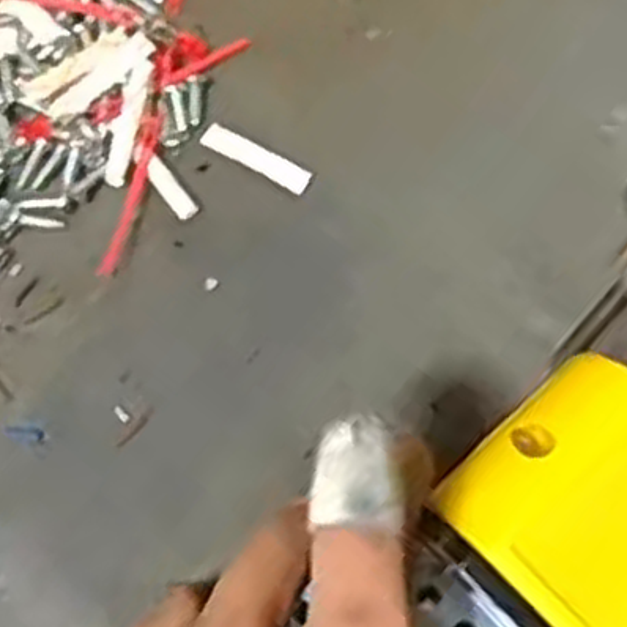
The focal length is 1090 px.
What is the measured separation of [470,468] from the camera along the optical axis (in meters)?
0.228

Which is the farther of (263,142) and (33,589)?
(263,142)

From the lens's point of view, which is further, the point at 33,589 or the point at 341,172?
the point at 341,172

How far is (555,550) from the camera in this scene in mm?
210

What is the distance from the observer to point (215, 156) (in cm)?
27.8

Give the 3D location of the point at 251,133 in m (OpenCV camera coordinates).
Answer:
(-0.016, -0.046, 0.280)

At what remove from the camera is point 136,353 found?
26.3 cm

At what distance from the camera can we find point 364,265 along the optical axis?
0.272 m

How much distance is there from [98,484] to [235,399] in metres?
0.039

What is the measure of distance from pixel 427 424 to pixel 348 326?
0.100ft

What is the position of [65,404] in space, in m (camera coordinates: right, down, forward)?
(-0.060, 0.022, 0.258)

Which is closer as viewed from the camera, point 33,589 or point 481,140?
point 33,589

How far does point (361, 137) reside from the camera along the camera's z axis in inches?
11.12

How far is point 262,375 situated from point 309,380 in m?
0.012

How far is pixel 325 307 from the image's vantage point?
270 mm

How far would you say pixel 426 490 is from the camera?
0.759 ft

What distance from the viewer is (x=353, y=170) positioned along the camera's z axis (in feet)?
0.916

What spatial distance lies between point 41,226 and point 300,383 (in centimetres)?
7.6

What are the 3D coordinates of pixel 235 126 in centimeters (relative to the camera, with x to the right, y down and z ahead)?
(-2.0, -4.8, 28.0)

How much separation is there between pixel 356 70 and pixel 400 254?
5.2 centimetres

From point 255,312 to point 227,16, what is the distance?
8.1 centimetres
